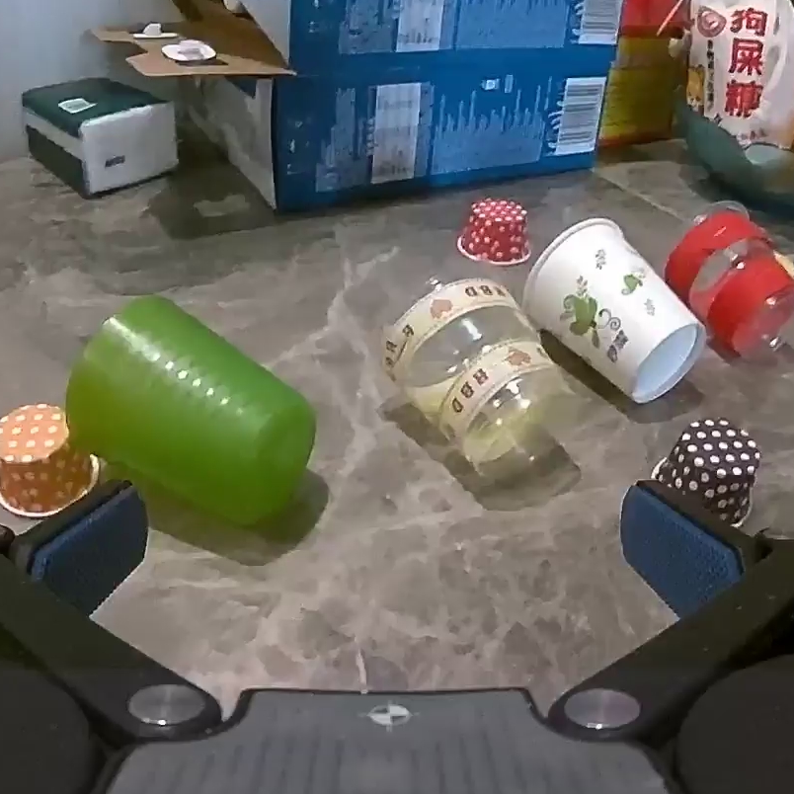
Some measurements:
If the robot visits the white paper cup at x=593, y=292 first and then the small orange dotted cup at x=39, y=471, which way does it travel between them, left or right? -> left
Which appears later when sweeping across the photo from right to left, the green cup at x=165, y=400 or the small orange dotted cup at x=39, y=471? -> the small orange dotted cup
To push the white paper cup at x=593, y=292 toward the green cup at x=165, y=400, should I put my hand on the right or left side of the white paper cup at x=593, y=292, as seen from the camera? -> right
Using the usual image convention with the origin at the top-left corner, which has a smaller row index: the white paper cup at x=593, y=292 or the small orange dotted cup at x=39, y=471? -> the white paper cup
